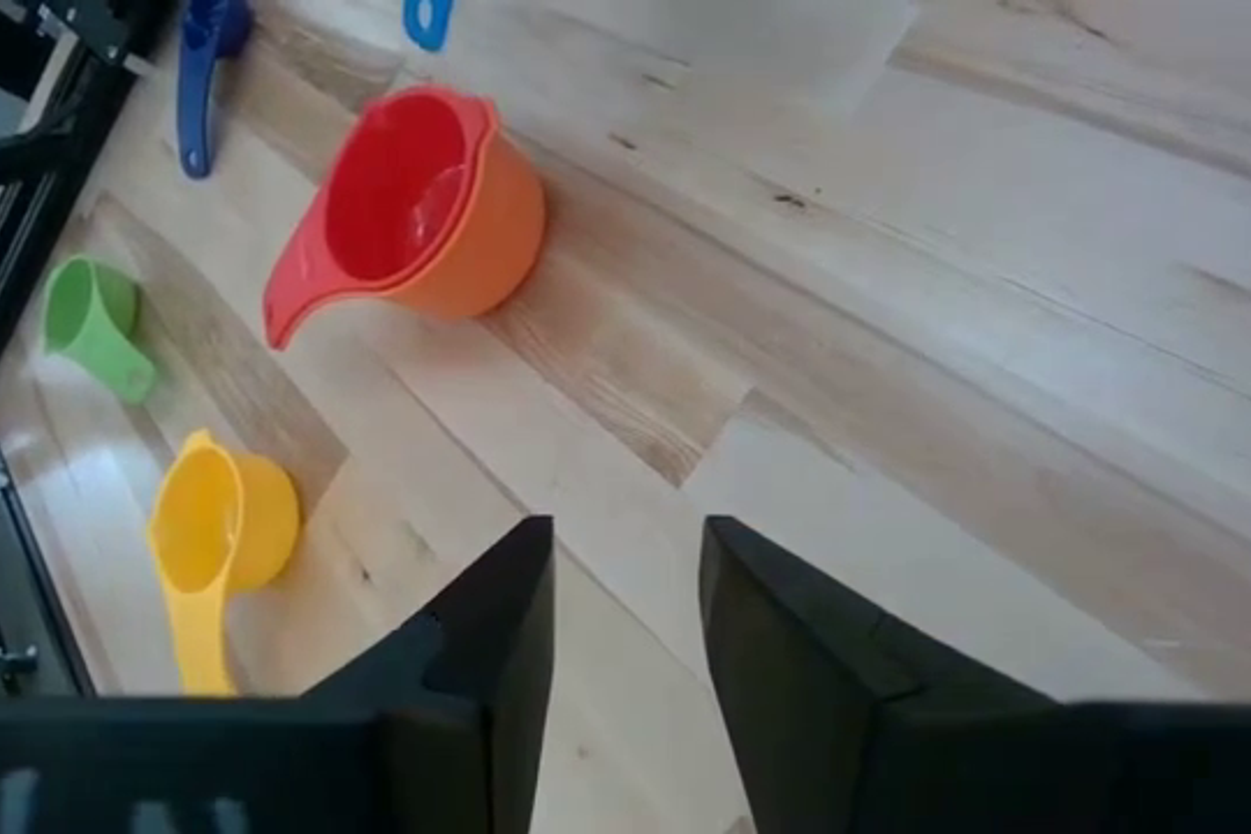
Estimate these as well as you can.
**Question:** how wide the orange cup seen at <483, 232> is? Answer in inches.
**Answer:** About 4.1 in.

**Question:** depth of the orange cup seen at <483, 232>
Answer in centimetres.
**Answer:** About 28.3 cm.

